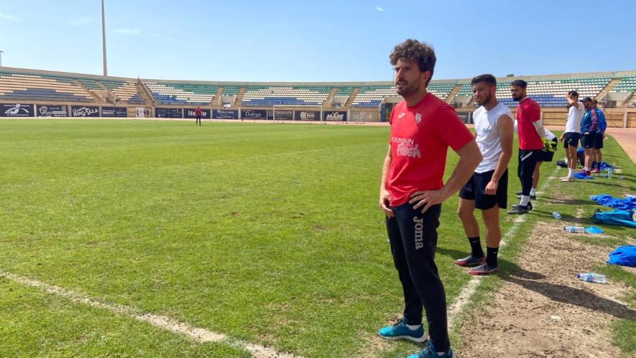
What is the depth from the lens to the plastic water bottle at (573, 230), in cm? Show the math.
Edge pixels: (563, 229), (583, 230)
True span across the line of sight ≈ 32.1 cm
Apparent span = √((583 − 563)² + (230 − 229)²) = 20 px
Focal length ≈ 410 px
Depth = focal length × true span / apparent span = 410 × 32.1 / 20 = 658.0 cm
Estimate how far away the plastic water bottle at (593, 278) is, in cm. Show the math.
Edge pixels: (576, 275), (606, 279)
True span across the line of sight ≈ 33.3 cm
Apparent span = √((606 − 576)² + (279 − 275)²) = 30 px
Depth = focal length × true span / apparent span = 410 × 33.3 / 30 = 455.1 cm
